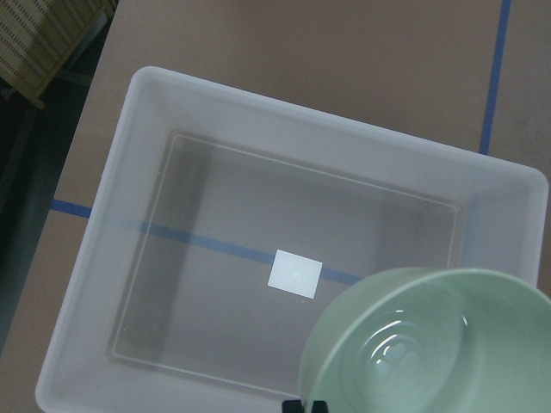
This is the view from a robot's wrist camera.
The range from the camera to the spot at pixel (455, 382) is 0.210 metres.
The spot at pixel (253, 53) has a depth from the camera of 0.406 metres.
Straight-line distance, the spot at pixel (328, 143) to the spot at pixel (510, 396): 0.218 metres.
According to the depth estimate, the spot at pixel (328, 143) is 0.340 metres from the camera.
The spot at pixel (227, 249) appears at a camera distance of 0.374 metres.
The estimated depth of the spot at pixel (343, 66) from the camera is 0.413 metres.
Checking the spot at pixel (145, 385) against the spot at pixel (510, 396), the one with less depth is the spot at pixel (510, 396).
